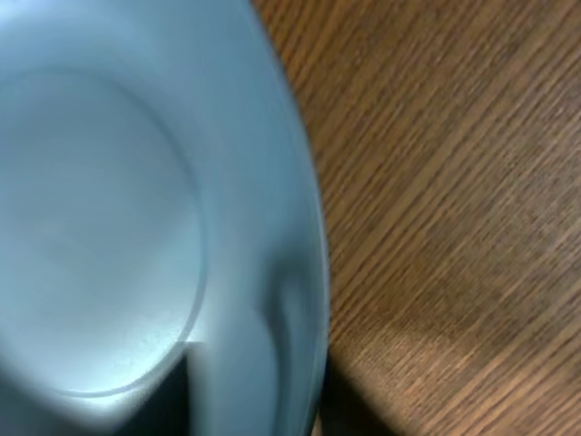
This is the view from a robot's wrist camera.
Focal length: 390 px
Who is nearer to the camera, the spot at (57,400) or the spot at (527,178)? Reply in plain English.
It's the spot at (527,178).
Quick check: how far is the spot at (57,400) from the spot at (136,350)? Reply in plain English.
That's roughly 4.1 cm.
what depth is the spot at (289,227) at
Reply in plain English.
It's about 11.4 cm away.
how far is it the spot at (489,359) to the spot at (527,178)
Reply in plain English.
I get 4.8 cm.
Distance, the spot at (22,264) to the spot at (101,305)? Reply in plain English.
Somewhere around 3.5 cm.
